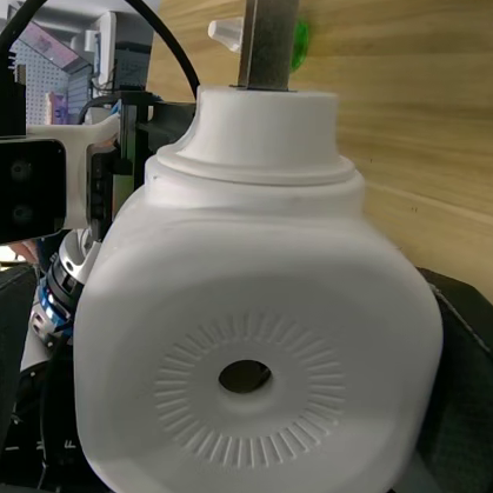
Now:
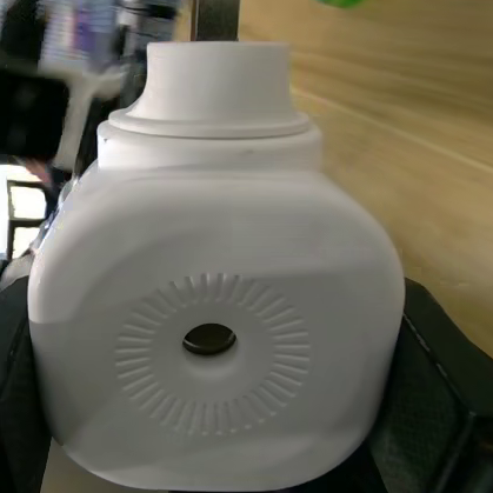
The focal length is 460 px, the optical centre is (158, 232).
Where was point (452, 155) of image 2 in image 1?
[393, 193]
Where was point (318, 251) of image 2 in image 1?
moved
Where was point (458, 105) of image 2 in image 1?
[391, 148]
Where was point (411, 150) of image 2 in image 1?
hidden
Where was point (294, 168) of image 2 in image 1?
moved
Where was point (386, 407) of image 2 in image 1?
on the gripper
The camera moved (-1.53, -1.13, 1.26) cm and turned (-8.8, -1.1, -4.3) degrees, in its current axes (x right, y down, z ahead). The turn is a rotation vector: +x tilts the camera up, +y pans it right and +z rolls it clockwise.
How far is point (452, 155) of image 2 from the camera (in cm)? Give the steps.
In image 1: (393, 193)
Lens distortion: too large to triangulate
Depth by eye ≈ 25.8 cm
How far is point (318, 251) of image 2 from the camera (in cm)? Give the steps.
In image 1: it moved, so can't triangulate
Depth by eye ≈ 6.5 cm
